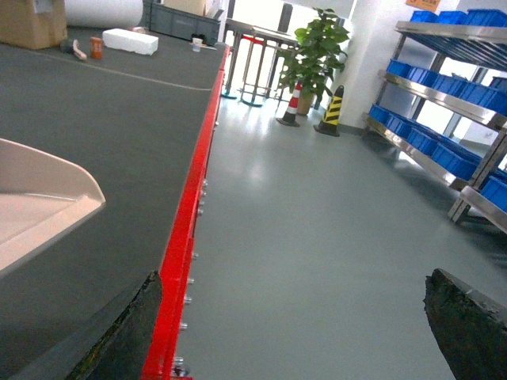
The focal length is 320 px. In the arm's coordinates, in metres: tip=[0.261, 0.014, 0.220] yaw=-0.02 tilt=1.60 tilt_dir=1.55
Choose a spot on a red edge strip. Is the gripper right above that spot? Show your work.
Red edge strip: pixel (175, 269)
Where the gripper would land: below the picture
Offset right in the picture ≈ -0.071 m
Offset up in the picture ≈ 0.264 m
Picture right, in the arm's axes = (cos(yaw), sin(yaw)) = (cos(-0.02), sin(-0.02)) = (1.000, -0.020)
Picture up, in the arm's axes = (-sin(yaw), cos(yaw)) = (0.020, 1.000)
Move = offset right × picture right + offset up × picture up = -0.071 × (1.000, -0.020) + 0.264 × (0.020, 1.000) = (-0.066, 0.265) m
New position = tip + move = (0.261, 0.014) + (-0.066, 0.265) = (0.195, 0.279) m
Distance to move = √((-0.066)² + 0.265²) = 0.273 m
Lined up (within 0.02 m)? 0.273 ≥ 0.02, so no
